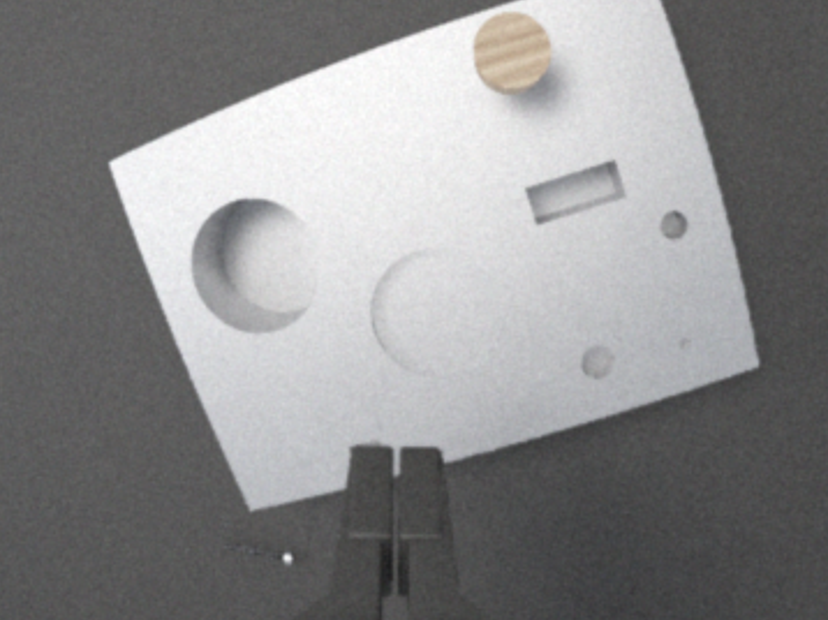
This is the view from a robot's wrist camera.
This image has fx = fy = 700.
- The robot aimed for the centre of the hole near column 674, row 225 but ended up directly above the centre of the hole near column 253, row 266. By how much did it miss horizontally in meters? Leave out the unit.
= 0.138
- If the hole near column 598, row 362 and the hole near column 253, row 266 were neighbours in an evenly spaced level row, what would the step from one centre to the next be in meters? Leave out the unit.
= 0.118
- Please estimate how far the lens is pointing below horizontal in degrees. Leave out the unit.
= 75
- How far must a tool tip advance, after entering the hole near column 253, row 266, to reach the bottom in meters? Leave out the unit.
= 0.031
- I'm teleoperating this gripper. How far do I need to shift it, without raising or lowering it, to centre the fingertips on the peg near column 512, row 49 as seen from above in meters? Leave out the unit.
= 0.096
